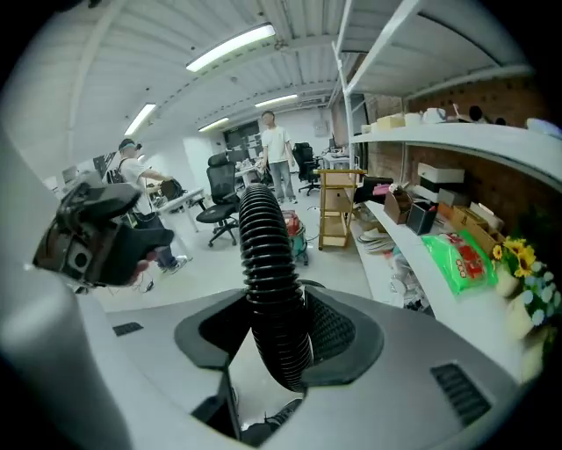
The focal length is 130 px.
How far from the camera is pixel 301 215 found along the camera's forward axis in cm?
212.7

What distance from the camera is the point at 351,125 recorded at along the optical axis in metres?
0.951

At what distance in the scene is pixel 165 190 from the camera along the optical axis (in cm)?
143.1

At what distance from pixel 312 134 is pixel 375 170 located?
158.58 inches

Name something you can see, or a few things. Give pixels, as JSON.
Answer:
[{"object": "ribbed black vacuum hose", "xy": [269, 263]}]

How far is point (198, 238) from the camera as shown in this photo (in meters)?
2.092

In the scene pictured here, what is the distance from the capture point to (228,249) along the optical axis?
5.526 feet

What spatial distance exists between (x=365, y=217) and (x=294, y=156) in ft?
7.709

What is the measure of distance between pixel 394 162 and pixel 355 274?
4.701 ft

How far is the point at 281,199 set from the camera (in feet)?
9.498

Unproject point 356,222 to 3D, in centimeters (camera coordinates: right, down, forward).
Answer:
(84.9, 0.6, 131.5)

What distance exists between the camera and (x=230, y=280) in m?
1.208

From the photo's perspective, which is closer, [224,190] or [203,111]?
[224,190]

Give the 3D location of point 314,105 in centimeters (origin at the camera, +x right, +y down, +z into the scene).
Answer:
(138.5, -444.4, 398.4)

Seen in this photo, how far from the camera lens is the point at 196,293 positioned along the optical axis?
43.26 inches

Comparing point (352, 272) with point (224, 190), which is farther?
point (224, 190)

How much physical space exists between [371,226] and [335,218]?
73.7cm

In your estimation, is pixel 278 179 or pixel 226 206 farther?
pixel 278 179
